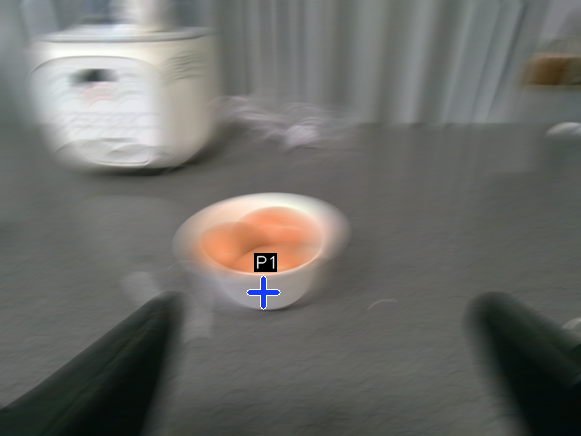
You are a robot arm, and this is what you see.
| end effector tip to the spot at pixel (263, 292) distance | 153 millimetres |
